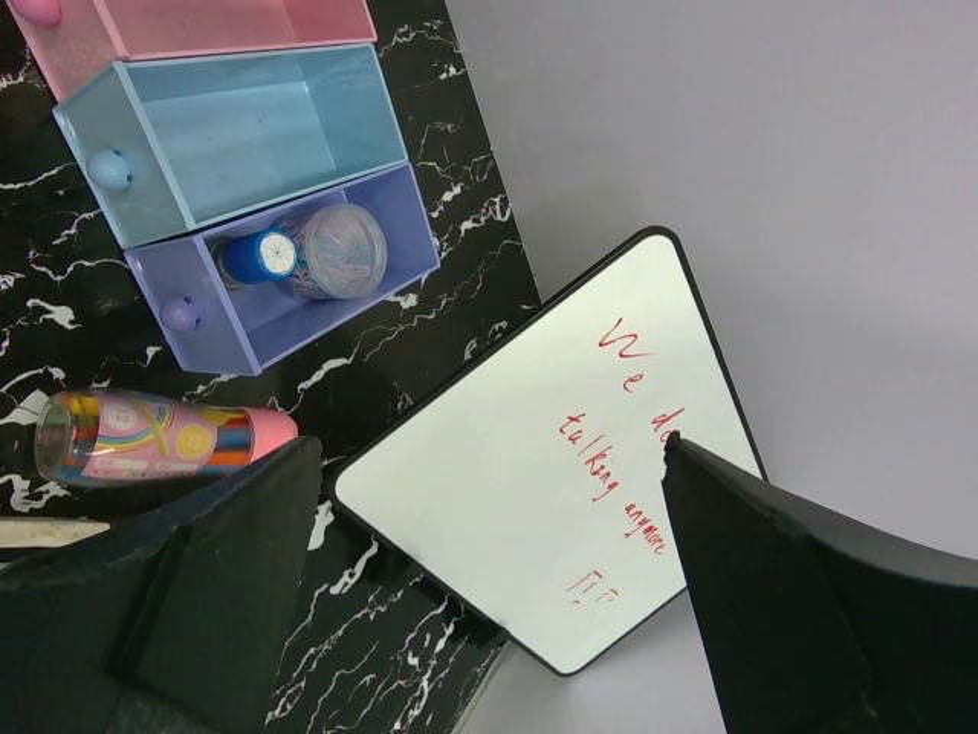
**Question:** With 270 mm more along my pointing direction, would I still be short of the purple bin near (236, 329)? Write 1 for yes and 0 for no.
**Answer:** 0

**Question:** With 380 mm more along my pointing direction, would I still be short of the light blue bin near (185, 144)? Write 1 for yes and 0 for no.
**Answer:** 0

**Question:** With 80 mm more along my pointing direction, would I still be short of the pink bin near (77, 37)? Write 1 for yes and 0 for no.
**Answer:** 1

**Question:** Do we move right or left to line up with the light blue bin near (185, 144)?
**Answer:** Left.

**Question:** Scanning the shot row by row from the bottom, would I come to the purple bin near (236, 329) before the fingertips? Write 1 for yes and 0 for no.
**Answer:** 0.

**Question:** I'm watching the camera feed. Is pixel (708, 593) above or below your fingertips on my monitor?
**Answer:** Below.

